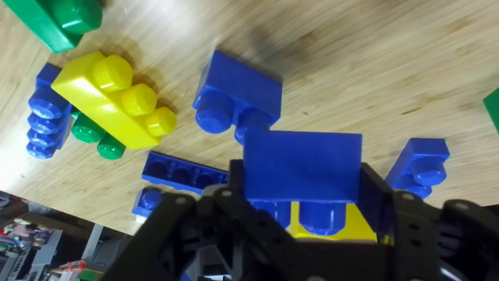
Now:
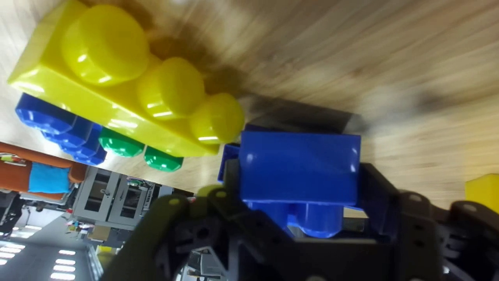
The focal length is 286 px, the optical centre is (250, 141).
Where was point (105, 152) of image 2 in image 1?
[54, 148]
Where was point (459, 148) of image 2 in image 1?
hidden
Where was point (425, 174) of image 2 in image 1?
hidden
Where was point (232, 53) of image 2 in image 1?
[168, 84]
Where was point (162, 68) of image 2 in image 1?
[131, 86]
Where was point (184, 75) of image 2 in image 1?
[142, 91]
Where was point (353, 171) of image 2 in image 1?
moved
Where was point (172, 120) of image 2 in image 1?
[129, 114]
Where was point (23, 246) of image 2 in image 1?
out of view
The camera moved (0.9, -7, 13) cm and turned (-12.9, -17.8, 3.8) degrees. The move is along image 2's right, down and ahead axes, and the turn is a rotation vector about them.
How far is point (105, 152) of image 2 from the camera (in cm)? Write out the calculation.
Match in image 1: (54, 148)
Lens distortion: small
Without the rotation = (54, 148) rotated by (12.9, 17.8, -3.8) degrees = (162, 95)
Shift in x = 162 - 105 = 57 px
Pixels from centre = 162 - 250 = -88 px
Depth = (focal length × move right - pixels from centre × move ahead) / shift = (286 × 0.9 - (-88) × 13) / 57 = (257.4 - (-1144)) / 57 = 1401.4 / 57 = 24.6 cm
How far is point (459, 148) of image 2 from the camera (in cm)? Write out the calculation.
Match in image 1: hidden, so can't triangulate
Depth ≈ 17.5 cm
